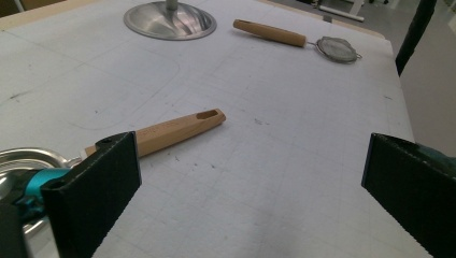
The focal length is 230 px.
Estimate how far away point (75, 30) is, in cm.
32.1
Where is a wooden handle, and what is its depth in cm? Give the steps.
Pixel: (275, 34)
Opposite edges: (233, 23), (305, 41)
Size in the image = √((305 − 233)² + (41 − 23)²) = 74 px
Real size ≈ 12.0 cm
Distance from the camera = focal length × real size / size in the image = 230 × 12.0 / 74 = 37.3 cm
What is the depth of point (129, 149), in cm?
8.4
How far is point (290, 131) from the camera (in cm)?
23.8
